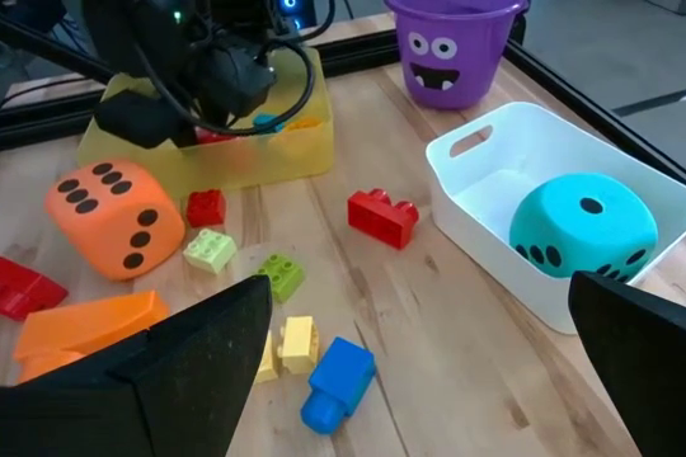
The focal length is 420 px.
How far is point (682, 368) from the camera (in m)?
0.072
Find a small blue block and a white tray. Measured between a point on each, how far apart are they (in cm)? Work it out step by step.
Small blue block: at (341, 376), depth ≈ 28.1 cm
White tray: at (536, 147), depth ≈ 43.3 cm
Gap in the image plane ≈ 26.2 cm
Depth gap = 43.3 − 28.1 = 15.2 cm
Distance = √(gap in the image plane² + depth gap²) = √(26.2² + 15.2²) = 30.3 cm
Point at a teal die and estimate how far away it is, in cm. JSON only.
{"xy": [585, 224], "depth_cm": 29.3}
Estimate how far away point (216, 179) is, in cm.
43.8
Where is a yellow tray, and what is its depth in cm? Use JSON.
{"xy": [248, 160], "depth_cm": 42.8}
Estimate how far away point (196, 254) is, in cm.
37.1
